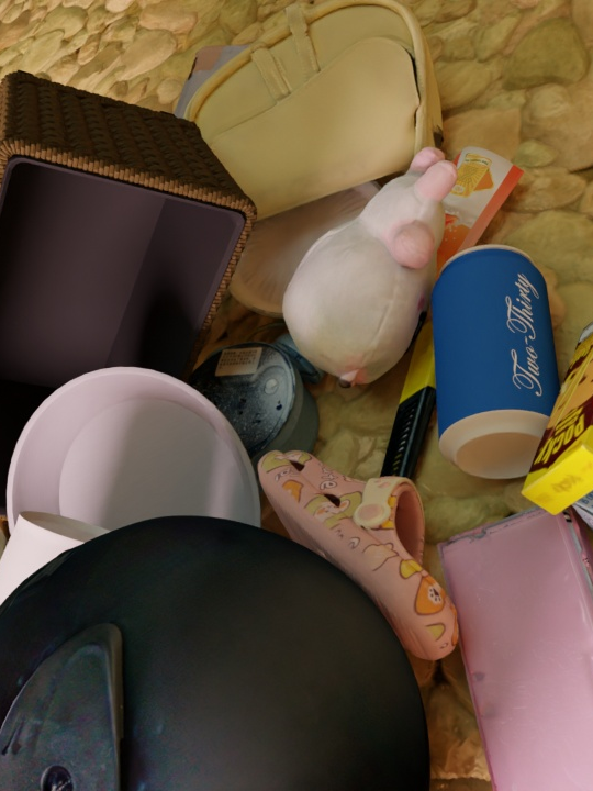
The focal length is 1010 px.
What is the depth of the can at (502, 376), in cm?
67.1
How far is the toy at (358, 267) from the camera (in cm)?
73.7
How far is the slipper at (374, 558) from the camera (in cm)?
64.0
